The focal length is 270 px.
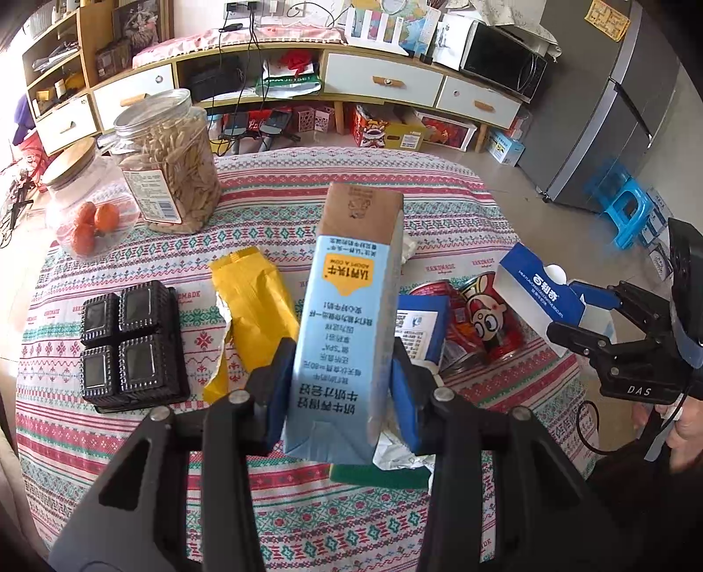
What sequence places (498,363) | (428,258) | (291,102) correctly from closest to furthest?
1. (498,363)
2. (428,258)
3. (291,102)

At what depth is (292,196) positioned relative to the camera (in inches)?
12.95

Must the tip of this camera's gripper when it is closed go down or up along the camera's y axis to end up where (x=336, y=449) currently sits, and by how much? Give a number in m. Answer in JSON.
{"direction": "down", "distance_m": 0.031}

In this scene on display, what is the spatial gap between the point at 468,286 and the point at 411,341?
10.7cm

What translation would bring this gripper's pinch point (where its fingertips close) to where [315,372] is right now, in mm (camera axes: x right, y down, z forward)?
(-9, 1, -35)

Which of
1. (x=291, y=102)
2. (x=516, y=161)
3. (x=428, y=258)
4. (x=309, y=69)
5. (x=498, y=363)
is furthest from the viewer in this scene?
(x=516, y=161)

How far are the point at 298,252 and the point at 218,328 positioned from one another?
11.5cm

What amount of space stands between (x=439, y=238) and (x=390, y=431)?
271 millimetres

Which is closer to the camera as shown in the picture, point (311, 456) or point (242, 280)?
point (311, 456)

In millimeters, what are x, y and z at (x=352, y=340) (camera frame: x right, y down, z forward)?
(5, 24, 99)

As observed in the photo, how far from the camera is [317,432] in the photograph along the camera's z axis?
89 millimetres

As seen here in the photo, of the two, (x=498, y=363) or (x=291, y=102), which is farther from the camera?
(x=291, y=102)

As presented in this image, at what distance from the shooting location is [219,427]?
0.201ft

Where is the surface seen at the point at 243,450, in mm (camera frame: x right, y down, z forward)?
(-27, 48, 60)

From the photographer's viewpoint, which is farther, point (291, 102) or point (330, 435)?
point (291, 102)

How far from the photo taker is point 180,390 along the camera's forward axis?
0.181 meters

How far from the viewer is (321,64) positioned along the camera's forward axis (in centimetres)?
74.7

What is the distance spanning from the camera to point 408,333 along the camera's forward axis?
188mm

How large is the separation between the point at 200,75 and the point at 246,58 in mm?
219

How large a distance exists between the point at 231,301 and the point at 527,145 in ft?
5.343

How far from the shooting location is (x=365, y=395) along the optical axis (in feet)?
0.307

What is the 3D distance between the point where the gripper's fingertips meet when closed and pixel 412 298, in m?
0.094

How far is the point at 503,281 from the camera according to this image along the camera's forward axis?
0.615ft

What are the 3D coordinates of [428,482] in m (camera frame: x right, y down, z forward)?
(0.064, 0.150, 0.146)

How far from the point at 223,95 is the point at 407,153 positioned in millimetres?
787

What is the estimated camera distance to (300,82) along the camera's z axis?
2.522 feet

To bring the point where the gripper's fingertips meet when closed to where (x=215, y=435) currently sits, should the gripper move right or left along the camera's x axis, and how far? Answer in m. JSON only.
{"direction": "left", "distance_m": 0.033}
